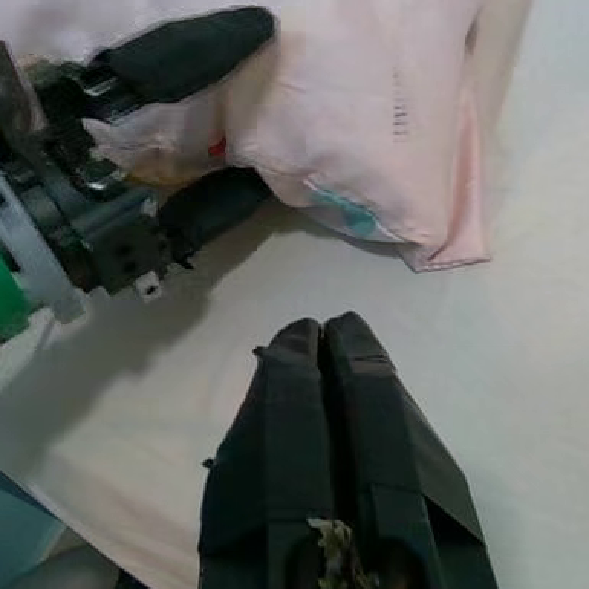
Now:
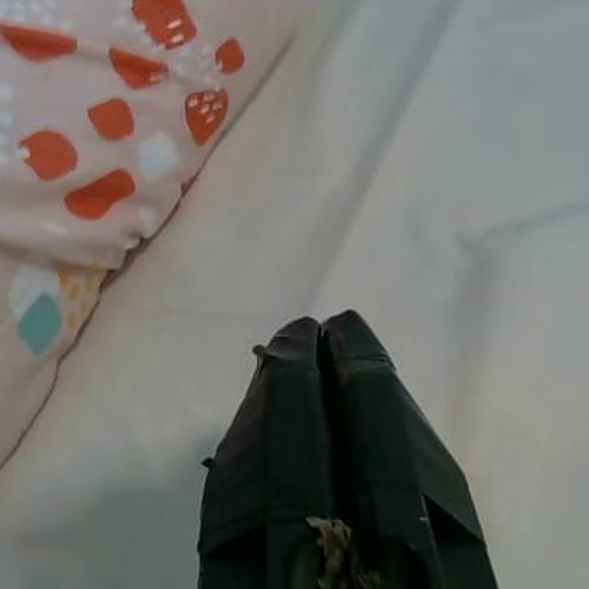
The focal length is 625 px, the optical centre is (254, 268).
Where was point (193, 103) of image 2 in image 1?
out of view
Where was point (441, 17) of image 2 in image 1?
out of view
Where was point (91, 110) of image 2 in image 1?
out of view
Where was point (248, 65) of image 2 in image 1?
out of view
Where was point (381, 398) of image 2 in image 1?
on the gripper
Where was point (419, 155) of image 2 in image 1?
out of view
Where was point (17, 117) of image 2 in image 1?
out of view
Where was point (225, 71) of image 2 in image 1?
out of view
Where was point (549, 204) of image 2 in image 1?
out of view
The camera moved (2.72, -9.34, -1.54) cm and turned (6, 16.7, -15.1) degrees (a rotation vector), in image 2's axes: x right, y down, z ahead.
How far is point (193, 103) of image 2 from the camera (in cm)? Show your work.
Same point in image 1: out of view, so can't triangulate
Estimated depth ≈ 31.9 cm
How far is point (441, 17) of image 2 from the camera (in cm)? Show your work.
Same point in image 1: out of view, so can't triangulate
Estimated depth ≈ 48.4 cm
